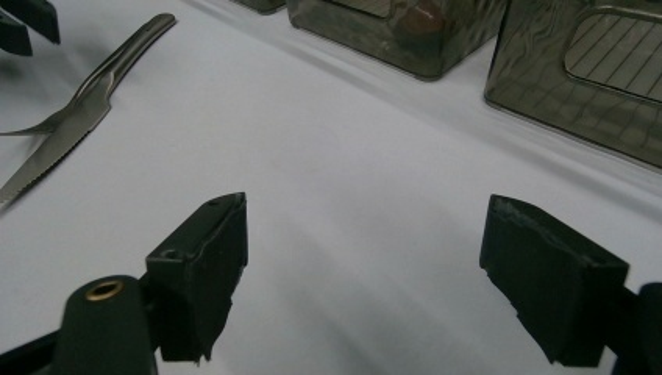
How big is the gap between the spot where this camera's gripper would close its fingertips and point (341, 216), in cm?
4.6

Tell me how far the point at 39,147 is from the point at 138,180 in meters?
0.079

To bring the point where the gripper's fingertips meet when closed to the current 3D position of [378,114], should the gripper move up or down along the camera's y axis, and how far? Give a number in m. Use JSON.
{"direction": "up", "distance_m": 0.050}

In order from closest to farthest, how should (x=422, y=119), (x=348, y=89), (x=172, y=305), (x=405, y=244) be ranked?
(x=172, y=305)
(x=405, y=244)
(x=422, y=119)
(x=348, y=89)

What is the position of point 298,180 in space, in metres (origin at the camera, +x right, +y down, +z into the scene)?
(-0.016, -0.004, 0.175)

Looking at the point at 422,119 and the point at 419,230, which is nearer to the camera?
the point at 419,230

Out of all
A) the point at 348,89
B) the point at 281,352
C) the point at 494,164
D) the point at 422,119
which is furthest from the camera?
the point at 348,89

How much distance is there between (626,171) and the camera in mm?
156

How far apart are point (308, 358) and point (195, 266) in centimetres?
7.4

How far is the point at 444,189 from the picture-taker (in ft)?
0.528

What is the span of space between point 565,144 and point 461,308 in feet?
0.354

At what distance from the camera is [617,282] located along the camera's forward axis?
61mm

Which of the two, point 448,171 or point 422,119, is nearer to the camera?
point 448,171

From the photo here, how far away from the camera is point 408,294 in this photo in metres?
0.131

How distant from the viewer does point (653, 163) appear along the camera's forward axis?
157 millimetres

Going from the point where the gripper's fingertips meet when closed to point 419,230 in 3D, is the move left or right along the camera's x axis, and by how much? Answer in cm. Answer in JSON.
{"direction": "right", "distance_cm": 3.0}

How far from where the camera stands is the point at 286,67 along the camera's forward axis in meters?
0.248

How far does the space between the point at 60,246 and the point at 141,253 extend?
1.80 inches

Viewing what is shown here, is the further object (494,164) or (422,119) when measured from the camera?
(422,119)

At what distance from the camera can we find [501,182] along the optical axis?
16.0 cm

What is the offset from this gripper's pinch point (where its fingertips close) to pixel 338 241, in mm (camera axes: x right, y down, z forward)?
(-6, 17, 37)

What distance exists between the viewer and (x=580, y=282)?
0.207 ft

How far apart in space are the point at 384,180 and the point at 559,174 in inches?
3.23

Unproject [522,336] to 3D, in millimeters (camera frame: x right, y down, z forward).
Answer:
(66, 52, 117)

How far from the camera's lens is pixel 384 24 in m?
0.215

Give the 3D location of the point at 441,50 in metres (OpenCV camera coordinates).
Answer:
(0.066, -0.082, 0.203)

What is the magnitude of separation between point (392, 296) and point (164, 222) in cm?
11.5
